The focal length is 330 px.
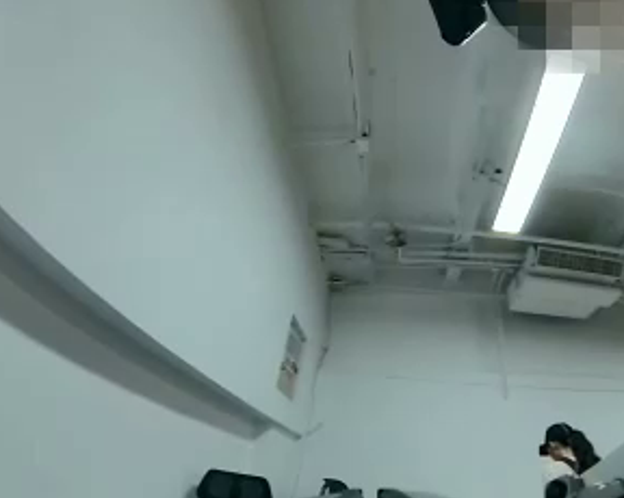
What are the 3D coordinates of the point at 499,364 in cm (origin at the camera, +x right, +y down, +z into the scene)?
(178.6, 106.0, 264.5)

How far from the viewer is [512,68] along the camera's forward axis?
6.049 ft

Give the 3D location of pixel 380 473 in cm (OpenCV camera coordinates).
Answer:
(53.2, 187.4, 227.3)

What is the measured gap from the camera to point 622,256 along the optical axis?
2214 mm

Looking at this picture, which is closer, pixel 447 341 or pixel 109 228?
pixel 109 228

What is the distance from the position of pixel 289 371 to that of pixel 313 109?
72.54 inches

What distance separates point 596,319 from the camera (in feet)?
8.737

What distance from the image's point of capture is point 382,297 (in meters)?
3.422

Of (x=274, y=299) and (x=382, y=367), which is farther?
(x=382, y=367)

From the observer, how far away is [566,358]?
249.7 cm

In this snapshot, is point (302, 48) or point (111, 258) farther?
point (302, 48)

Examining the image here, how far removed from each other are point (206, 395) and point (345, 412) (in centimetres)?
161.0

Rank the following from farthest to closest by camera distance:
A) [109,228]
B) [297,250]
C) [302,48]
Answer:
1. [297,250]
2. [302,48]
3. [109,228]

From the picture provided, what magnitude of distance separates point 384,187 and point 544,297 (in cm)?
181.9

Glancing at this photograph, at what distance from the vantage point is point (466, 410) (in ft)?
8.030

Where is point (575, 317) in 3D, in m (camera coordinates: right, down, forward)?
(2.661, 0.580, 2.619)

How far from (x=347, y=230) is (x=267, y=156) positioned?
47.29 inches

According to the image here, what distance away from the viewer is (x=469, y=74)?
1.961m

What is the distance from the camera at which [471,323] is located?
299.8cm

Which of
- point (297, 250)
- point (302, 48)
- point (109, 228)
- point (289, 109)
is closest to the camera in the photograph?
point (109, 228)

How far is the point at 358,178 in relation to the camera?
99.45 inches

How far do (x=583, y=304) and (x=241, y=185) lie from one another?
3.119m

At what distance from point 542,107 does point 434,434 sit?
258.5 centimetres
